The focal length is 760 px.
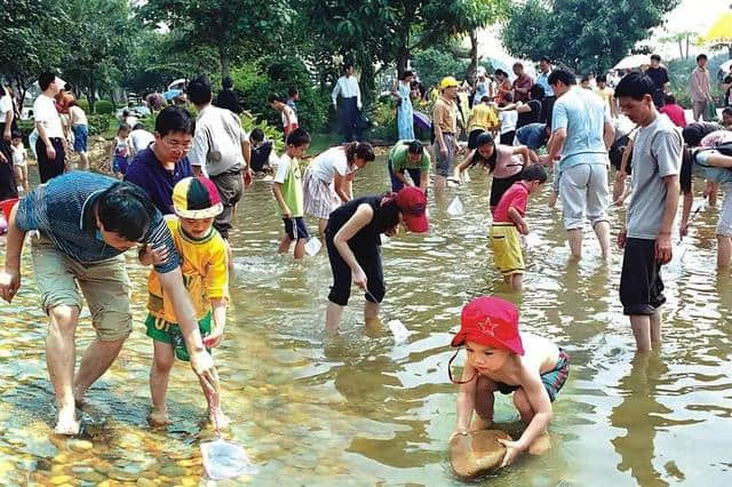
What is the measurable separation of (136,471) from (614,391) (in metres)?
2.83

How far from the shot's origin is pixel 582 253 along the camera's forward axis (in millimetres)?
8172

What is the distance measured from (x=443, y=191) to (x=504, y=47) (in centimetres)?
2958

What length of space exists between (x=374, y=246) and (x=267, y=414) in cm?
163

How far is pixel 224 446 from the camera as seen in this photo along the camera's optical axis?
364cm

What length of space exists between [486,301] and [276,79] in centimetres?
1986

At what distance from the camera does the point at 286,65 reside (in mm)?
22562

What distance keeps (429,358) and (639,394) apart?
142 cm

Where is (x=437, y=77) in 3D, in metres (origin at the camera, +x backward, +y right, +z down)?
(-40.47, 3.82, -8.89)

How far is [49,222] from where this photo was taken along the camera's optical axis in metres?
3.50

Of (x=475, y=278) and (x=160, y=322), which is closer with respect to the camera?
(x=160, y=322)

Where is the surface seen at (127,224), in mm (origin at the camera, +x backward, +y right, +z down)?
(-3168, -997, -79)

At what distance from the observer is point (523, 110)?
1361cm

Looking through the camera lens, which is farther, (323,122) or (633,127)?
(323,122)

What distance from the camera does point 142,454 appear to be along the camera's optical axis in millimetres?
3643

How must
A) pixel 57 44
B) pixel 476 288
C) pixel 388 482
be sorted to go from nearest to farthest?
pixel 388 482 → pixel 476 288 → pixel 57 44

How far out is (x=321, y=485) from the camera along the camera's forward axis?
3.58 metres

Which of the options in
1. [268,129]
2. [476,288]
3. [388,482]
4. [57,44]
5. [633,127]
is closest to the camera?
[388,482]

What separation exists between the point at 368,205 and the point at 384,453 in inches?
71.8

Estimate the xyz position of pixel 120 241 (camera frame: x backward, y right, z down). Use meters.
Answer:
(-3.25, -1.05, -0.01)

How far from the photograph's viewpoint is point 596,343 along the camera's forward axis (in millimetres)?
5504

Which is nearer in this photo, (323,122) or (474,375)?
(474,375)

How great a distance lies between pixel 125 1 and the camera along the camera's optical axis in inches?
1806
